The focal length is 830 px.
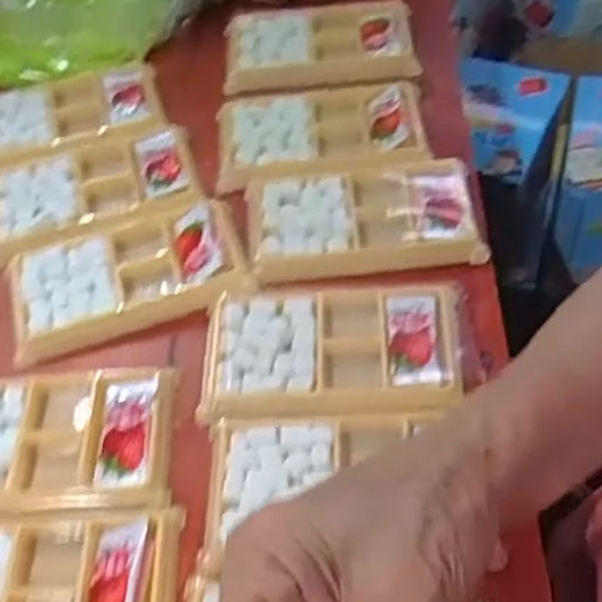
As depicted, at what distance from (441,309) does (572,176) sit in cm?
33.4

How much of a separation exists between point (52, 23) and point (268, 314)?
0.28 metres

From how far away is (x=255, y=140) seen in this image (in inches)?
21.10

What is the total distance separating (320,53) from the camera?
1.954 feet

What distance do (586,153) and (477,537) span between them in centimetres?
58.6

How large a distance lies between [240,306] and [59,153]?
18.4 centimetres

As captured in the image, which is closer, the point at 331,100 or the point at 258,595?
the point at 258,595

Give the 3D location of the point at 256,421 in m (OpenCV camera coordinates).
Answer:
(-0.022, 0.061, 0.415)

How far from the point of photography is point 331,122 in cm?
55.5

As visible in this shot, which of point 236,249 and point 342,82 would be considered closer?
point 236,249

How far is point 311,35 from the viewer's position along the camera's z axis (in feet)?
1.97

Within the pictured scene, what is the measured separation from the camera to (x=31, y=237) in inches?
20.10

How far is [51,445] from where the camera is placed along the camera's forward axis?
0.42 meters

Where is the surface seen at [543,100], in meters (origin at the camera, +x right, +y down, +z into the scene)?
(0.237, -0.196, 0.806)

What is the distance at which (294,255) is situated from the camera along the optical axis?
47.8cm

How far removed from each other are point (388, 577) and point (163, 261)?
30.4 cm

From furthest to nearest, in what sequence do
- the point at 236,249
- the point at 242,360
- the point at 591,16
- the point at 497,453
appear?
1. the point at 591,16
2. the point at 236,249
3. the point at 242,360
4. the point at 497,453

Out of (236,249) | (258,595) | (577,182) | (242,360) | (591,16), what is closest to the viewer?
(258,595)

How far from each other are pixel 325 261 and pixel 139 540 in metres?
0.19

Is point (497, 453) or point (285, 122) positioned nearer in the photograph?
point (497, 453)

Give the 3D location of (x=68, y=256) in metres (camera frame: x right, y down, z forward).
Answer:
(-0.137, -0.026, 0.493)

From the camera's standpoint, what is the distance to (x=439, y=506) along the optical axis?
231mm

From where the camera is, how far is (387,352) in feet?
1.43
